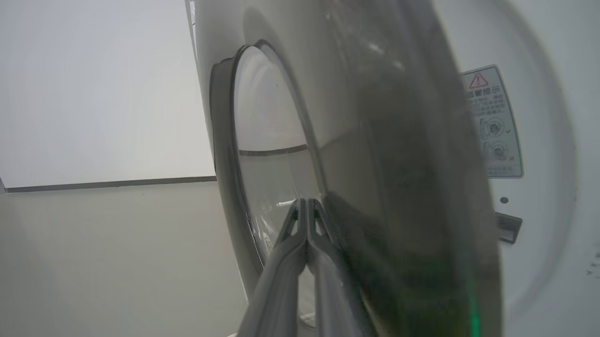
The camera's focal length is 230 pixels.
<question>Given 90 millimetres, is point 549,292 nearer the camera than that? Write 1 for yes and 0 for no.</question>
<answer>0</answer>
